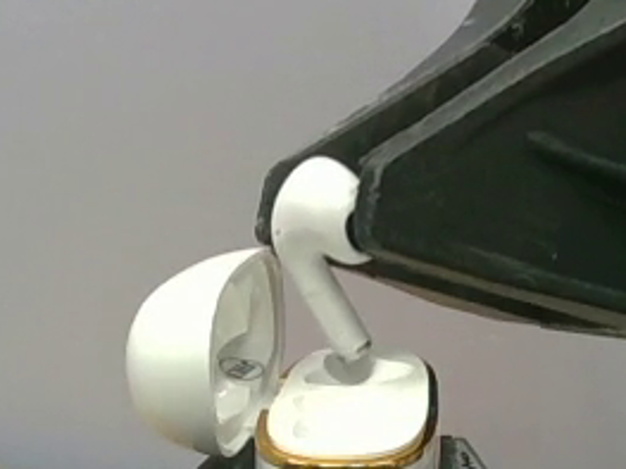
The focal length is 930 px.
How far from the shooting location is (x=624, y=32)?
155 mm

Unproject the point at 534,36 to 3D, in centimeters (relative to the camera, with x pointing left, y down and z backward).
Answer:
(-4.4, -3.9, -18.4)

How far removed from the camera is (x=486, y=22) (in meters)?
0.19

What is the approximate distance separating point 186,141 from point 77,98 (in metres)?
0.10

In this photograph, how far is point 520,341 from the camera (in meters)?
0.71

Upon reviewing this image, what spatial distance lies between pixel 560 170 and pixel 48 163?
69.9 cm

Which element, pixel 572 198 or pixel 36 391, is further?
pixel 36 391

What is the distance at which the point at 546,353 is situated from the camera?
70.7 centimetres

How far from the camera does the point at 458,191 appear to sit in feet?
0.46

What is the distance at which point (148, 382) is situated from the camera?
110mm

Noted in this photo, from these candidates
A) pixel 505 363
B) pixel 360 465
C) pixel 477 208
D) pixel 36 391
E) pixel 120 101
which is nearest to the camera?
pixel 360 465

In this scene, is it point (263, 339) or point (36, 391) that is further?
point (36, 391)

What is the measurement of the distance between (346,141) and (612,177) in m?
0.04

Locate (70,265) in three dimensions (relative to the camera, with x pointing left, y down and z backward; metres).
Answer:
(0.206, 0.028, -0.818)

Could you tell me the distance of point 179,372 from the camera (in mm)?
108

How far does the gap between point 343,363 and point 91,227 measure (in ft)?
2.30

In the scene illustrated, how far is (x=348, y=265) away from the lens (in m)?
0.14

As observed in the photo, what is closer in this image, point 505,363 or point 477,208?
point 477,208

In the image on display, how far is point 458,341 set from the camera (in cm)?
72.7

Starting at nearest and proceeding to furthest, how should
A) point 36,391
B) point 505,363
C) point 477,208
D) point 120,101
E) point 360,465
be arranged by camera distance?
point 360,465 < point 477,208 < point 505,363 < point 120,101 < point 36,391

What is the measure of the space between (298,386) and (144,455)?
0.76m

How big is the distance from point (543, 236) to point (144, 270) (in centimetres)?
67.1

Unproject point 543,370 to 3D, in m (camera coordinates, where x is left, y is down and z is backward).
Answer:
(-0.181, 0.106, -0.709)
